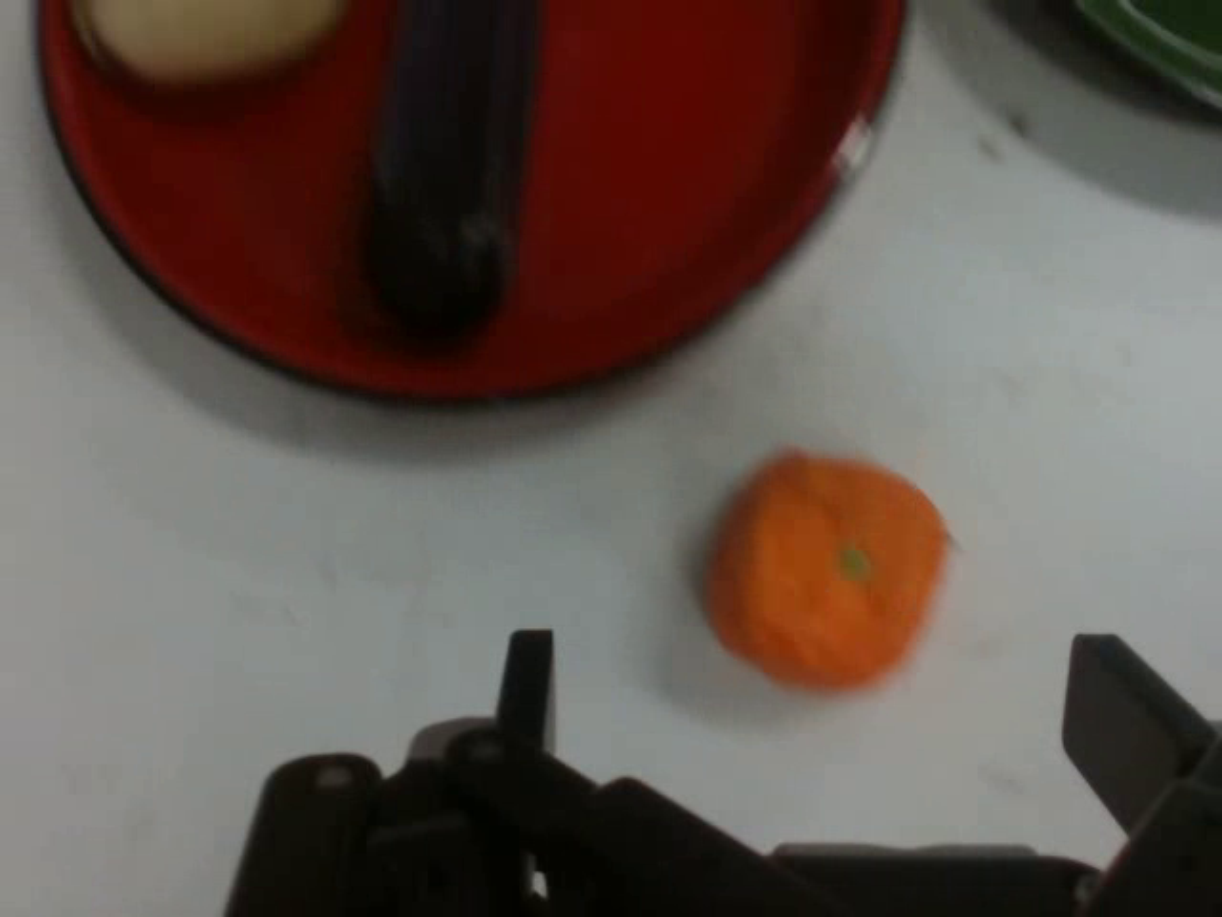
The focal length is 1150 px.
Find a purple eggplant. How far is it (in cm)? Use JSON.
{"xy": [451, 165], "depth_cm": 30.6}
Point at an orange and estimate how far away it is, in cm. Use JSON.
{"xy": [827, 568], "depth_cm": 27.2}
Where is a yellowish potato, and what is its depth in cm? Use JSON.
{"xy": [191, 29], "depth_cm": 31.6}
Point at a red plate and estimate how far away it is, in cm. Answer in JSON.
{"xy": [669, 211], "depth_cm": 33.5}
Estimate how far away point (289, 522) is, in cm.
33.1
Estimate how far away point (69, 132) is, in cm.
32.1
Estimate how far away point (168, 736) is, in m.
0.32
